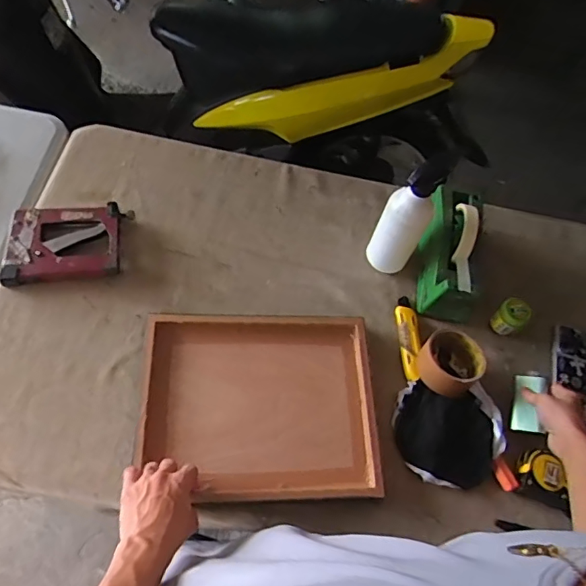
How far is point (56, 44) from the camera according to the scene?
1.37m

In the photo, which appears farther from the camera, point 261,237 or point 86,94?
point 86,94

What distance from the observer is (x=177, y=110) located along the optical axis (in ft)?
4.68

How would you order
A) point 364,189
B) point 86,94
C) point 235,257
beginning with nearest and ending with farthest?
point 235,257
point 364,189
point 86,94

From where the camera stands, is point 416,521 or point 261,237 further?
point 261,237

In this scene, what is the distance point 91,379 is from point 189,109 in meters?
0.97

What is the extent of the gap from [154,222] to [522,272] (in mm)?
647

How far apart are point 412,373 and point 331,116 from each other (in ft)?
2.55

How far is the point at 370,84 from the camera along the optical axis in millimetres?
1168

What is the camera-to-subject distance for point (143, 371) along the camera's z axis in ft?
2.25

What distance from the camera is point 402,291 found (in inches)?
32.07

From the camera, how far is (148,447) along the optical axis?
618 mm

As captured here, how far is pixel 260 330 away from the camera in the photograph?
0.73 m

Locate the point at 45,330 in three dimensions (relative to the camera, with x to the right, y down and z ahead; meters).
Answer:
(-0.356, 0.054, 0.710)

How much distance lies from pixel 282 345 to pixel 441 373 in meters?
0.23

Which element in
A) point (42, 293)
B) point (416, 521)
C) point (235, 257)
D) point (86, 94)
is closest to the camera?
point (416, 521)

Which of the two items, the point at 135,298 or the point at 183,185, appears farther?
the point at 183,185

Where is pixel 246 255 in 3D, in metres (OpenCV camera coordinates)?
(-0.077, -0.062, 0.816)

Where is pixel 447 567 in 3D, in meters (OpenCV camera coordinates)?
(0.074, 0.132, 0.238)

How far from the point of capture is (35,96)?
53.33 inches

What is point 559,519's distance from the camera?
0.68 meters

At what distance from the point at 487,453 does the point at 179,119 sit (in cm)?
120.8

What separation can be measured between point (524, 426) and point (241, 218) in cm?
54.4
